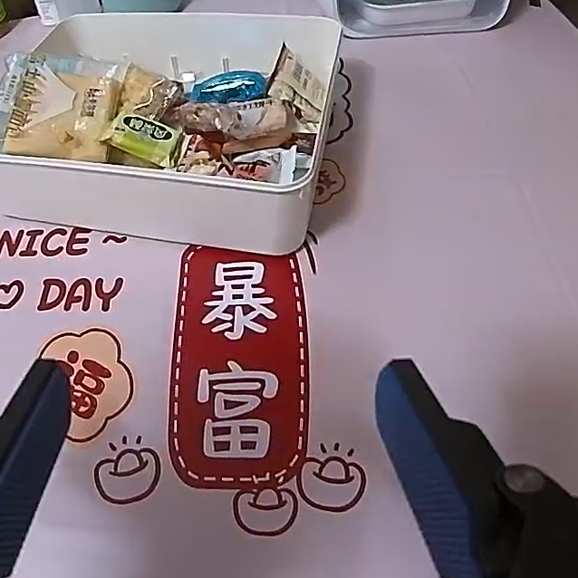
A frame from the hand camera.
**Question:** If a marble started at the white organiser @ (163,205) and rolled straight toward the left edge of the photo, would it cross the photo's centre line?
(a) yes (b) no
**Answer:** b

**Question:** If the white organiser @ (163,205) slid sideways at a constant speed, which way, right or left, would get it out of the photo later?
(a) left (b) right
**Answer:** b

